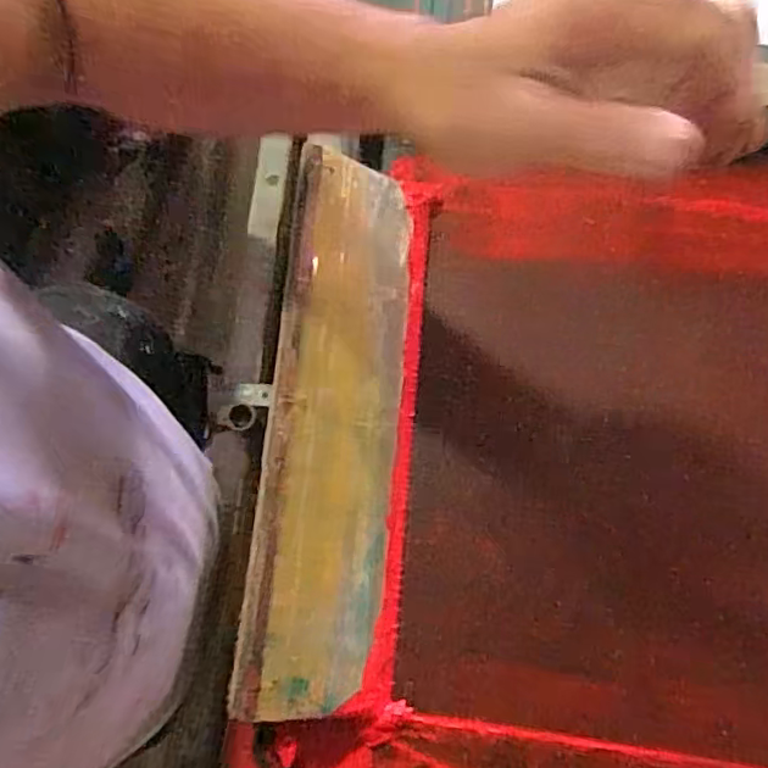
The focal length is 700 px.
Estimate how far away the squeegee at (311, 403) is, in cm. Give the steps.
Endpoints: (367, 167), (296, 719)
Physical size ≈ 38.6 cm
Size in the image = sqrt((367 - 296)^2 + (719 - 167)^2) = 557 px
Depth = focal length * physical size / size in the image = 700 * 38.6 / 557 = 48.5 cm
